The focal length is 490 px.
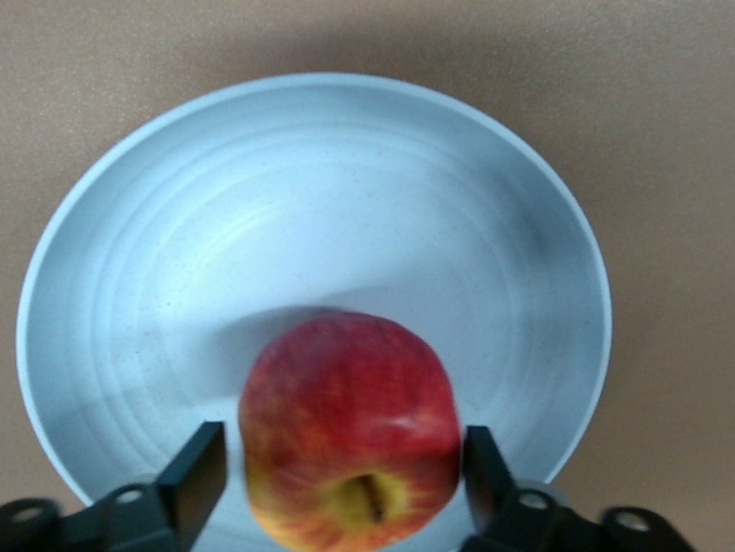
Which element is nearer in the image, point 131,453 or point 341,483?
point 341,483

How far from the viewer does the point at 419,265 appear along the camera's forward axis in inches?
6.92

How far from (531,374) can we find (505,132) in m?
0.099

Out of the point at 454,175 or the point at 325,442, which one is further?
the point at 454,175

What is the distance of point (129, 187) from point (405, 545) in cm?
17.9

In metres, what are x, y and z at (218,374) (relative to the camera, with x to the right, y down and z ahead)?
(-0.057, 0.037, 0.185)

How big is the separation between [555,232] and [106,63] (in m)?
0.152

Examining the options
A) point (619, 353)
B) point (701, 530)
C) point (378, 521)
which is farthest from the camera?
point (701, 530)

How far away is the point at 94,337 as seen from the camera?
0.546 ft

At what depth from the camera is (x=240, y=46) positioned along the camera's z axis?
15.0 cm

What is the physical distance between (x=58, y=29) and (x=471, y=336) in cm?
16.9

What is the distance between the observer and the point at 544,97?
164 mm

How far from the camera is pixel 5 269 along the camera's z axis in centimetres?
16.7

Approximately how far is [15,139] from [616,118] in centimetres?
20.0

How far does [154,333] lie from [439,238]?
10.8 centimetres

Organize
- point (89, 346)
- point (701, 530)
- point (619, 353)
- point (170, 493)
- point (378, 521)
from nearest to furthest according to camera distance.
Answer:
point (170, 493) → point (378, 521) → point (89, 346) → point (619, 353) → point (701, 530)

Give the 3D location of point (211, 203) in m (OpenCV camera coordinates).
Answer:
(-0.051, -0.024, 0.160)

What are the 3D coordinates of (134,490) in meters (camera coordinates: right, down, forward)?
(-0.054, 0.050, 0.113)

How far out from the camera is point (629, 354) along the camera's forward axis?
207 millimetres

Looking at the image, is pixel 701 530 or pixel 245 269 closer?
pixel 245 269

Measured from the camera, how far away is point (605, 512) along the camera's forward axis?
104 mm

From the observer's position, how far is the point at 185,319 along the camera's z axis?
17.5cm

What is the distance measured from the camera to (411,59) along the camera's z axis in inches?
6.13
